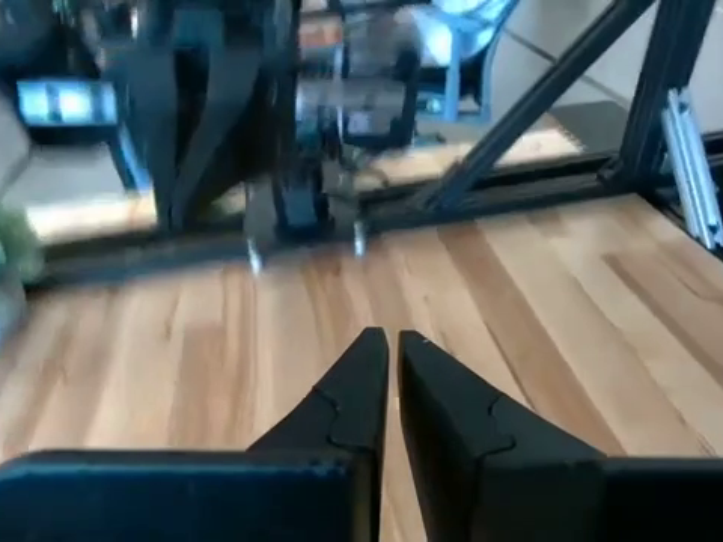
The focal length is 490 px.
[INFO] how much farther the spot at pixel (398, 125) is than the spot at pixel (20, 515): 196mm
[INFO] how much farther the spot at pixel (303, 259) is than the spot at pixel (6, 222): 107mm
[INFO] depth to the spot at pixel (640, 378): 350mm
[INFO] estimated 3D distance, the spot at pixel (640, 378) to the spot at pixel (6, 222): 509mm
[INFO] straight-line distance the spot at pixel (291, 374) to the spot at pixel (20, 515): 353mm
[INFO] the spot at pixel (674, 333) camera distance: 381mm
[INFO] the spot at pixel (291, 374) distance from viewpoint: 381mm
